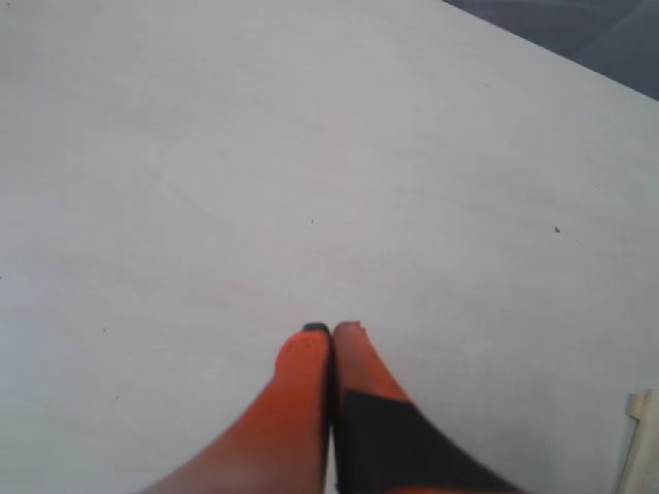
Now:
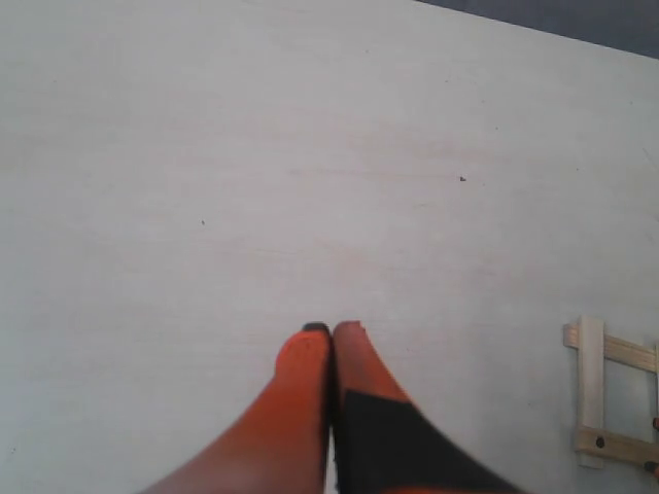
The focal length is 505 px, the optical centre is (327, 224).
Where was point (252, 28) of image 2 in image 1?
[385, 44]
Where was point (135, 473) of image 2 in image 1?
hidden
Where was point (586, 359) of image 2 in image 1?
[645, 433]
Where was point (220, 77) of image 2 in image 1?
[349, 86]
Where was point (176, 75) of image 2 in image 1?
[310, 77]
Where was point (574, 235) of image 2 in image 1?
[652, 308]
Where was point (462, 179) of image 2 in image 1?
[557, 231]
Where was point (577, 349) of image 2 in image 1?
[638, 420]
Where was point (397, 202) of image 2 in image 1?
[492, 240]
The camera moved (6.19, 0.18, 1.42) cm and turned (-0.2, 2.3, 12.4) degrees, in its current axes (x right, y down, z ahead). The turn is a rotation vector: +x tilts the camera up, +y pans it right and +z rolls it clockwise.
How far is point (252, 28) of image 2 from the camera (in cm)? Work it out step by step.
Same point in image 1: (385, 44)
Lens distortion: small
With the camera's turn undone = (385, 44) rotated by (0.2, -2.3, -12.4) degrees = (325, 36)
Parallax in x = 325 - 252 = 73 px
Pixels from centre = 325 - 327 = -2 px
Depth = (focal length * move right - pixels from centre * move ahead) / parallax = (505 * 6.19 - (-2) * 1.42) / 73 = (3125.95 - (-2.84)) / 73 = 3128.79 / 73 = 42.9 cm
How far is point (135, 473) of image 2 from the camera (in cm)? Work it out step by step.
Same point in image 1: hidden, so can't triangulate
Depth ~ 28.9 cm
